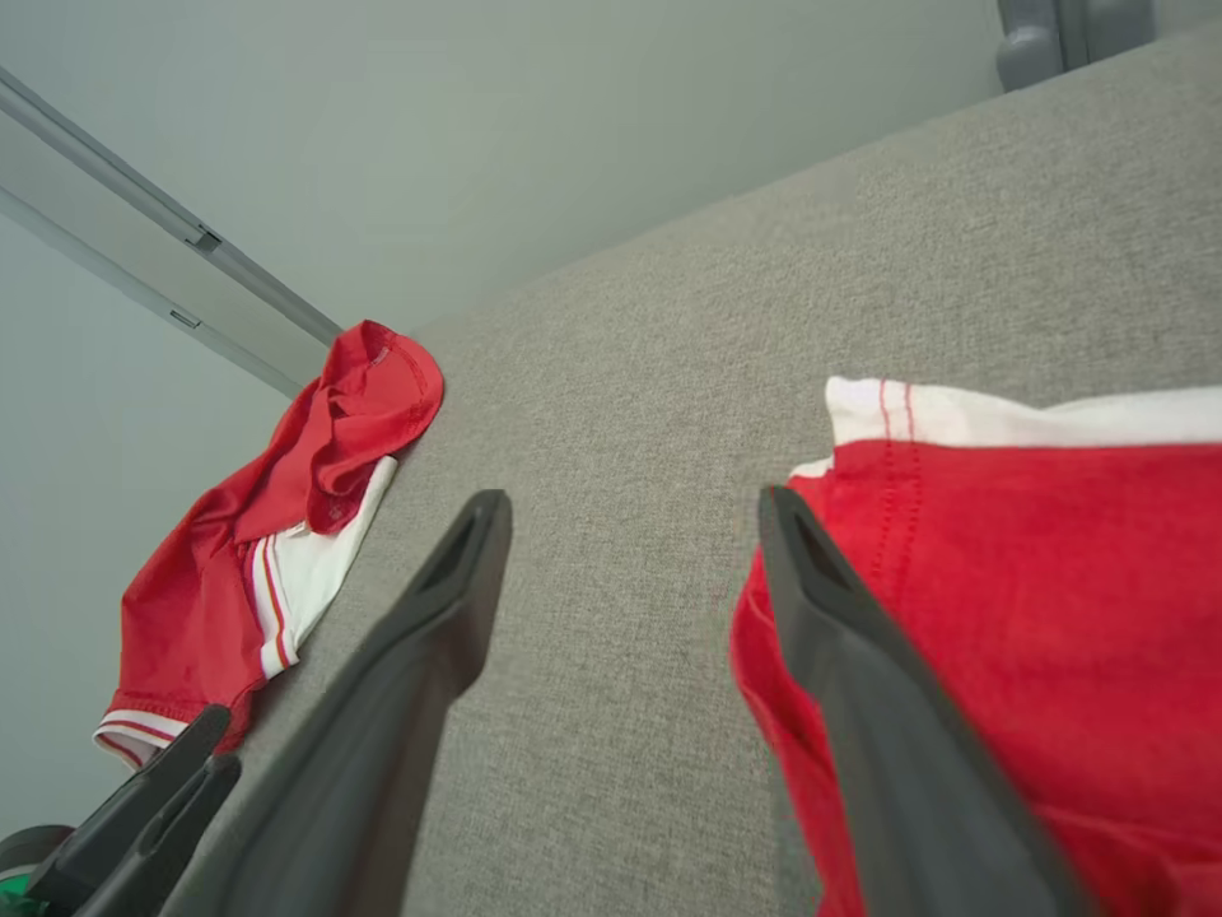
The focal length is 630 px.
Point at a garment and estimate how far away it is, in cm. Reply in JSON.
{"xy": [234, 587], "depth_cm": 33.3}
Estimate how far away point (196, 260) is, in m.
0.78
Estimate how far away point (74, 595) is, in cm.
65.1
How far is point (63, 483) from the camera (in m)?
0.66
